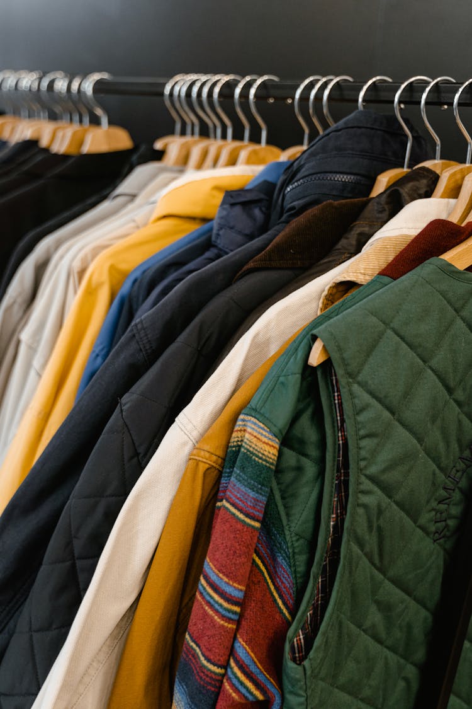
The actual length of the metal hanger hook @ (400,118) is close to 96 mm.
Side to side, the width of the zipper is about 10 mm.
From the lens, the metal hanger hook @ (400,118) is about 1116 mm away.
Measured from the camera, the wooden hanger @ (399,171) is 1102 mm away.
